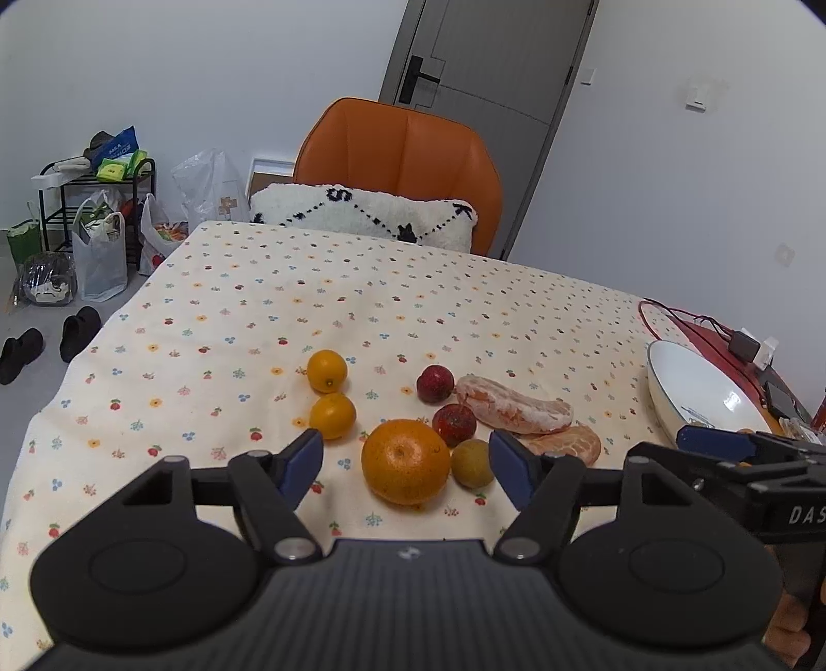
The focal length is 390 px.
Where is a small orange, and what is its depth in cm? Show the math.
Position in the image: (325, 366)
Edges: (307, 371), (347, 371)
Apparent span = 347 - 307 = 40 px
Physical span ≈ 2.4 cm
Distance = focal length × physical span / apparent span = 390 × 2.4 / 40 = 23.4 cm
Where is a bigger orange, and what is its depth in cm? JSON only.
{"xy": [406, 460], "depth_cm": 16.9}
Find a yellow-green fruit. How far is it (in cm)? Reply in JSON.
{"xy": [469, 460], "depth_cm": 19.4}
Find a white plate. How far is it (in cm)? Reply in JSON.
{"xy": [689, 390], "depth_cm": 34.7}
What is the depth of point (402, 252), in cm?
44.2
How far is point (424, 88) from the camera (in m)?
1.44
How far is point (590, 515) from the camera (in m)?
0.20
